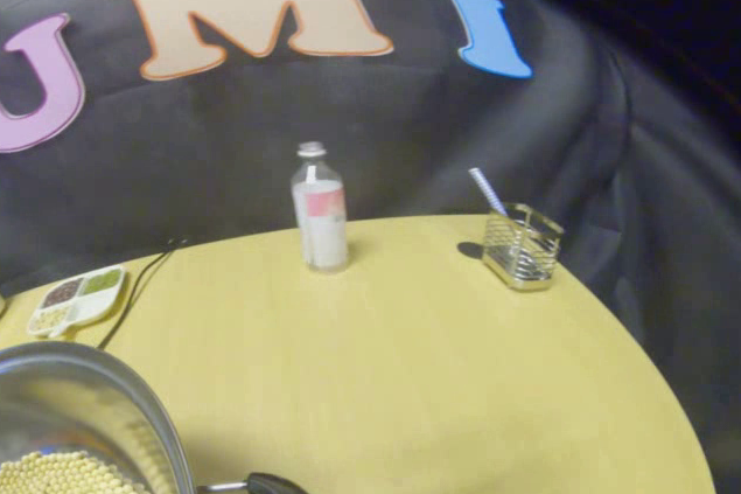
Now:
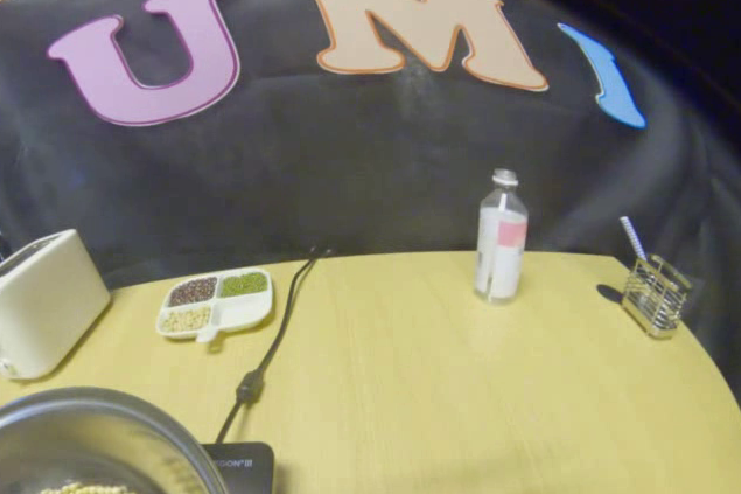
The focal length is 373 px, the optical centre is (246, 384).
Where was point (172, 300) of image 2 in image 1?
[45, 302]
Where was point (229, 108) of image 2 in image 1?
[82, 125]
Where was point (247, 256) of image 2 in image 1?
[118, 253]
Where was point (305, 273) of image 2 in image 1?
[156, 266]
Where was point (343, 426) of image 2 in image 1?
hidden
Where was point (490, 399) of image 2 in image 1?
[285, 364]
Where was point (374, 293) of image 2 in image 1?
[209, 277]
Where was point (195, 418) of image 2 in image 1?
hidden
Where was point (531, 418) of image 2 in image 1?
[326, 379]
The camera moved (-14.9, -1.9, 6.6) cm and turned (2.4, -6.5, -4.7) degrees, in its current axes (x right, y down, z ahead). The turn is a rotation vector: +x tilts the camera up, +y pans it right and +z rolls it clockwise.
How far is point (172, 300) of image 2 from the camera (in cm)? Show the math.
Match in image 1: (45, 302)
Lens distortion: too large to triangulate
Depth by eye ≈ 51.1 cm
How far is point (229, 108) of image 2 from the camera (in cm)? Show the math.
Match in image 1: (82, 125)
Lens distortion: too large to triangulate
Depth by eye ≈ 38.7 cm
